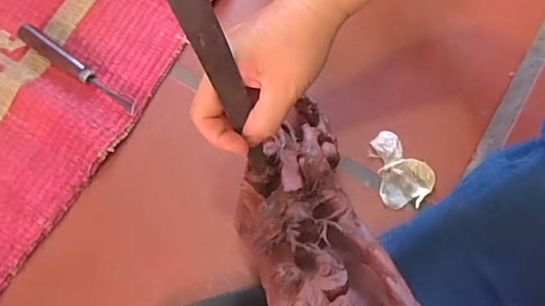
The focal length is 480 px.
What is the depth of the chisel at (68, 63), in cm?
54.6
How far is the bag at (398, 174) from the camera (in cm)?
50.1
